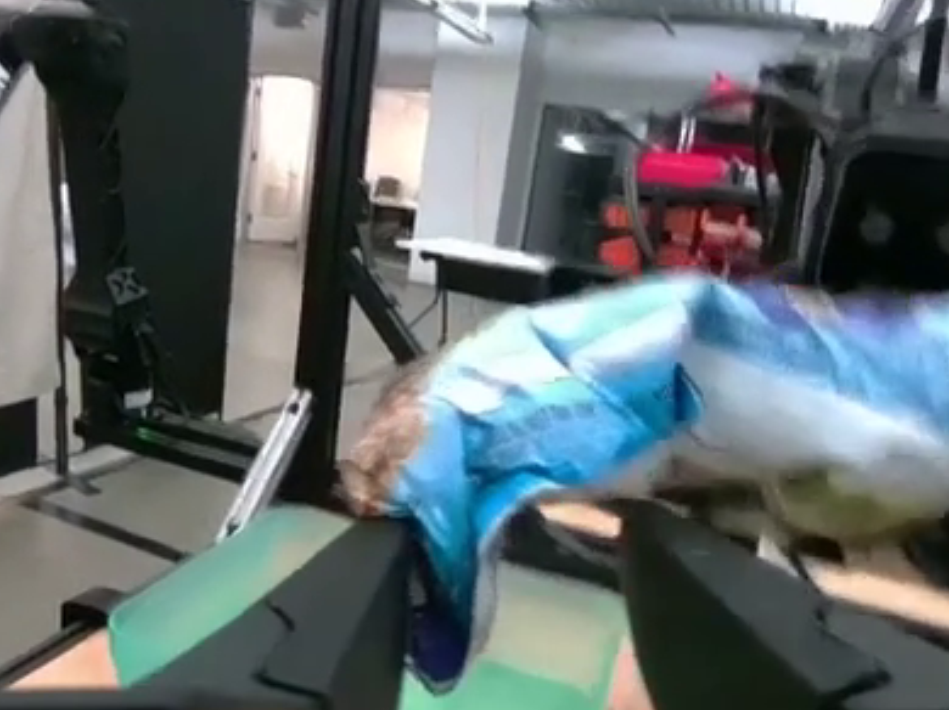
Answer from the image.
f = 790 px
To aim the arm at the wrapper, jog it 5 centimetres right and 1 centimetre up.
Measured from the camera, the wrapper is 13 centimetres away.
